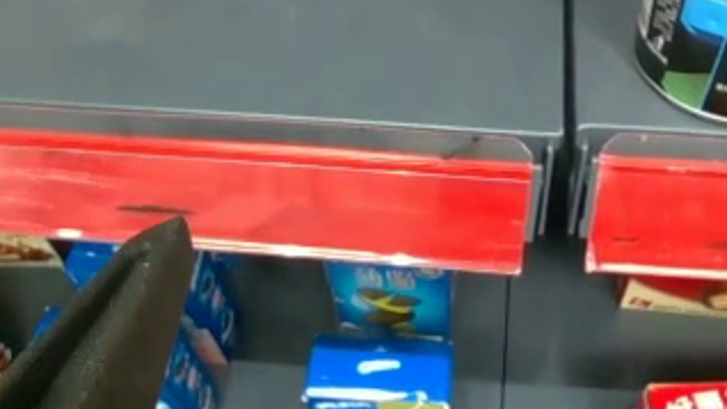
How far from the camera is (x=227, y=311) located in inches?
25.16

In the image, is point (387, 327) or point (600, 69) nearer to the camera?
point (600, 69)

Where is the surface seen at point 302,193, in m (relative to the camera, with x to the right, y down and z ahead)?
(-0.021, -0.003, 0.261)

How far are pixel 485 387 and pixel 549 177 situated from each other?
0.401 m

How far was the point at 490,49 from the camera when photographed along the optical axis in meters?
0.274

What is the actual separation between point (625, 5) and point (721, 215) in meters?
0.091

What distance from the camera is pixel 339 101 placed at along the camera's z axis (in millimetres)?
262

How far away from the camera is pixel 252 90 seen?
267 mm

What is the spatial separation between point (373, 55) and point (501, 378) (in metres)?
0.416

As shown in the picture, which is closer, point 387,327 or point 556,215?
point 556,215

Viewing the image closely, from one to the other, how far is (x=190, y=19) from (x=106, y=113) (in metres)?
0.051

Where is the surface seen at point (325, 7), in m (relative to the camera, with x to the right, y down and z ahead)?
(-0.014, -0.074, 0.291)

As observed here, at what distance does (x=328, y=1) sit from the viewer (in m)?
0.293

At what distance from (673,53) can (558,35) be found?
0.047 metres

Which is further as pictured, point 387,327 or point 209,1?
point 387,327

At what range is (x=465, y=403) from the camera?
60.9cm

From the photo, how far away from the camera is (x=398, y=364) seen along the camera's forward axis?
1.651 feet

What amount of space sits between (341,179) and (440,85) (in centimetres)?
4.8

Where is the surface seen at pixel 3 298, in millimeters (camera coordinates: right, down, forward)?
(-321, 86, 691)

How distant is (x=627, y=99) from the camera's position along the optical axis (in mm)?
257

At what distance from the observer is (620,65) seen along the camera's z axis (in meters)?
0.266
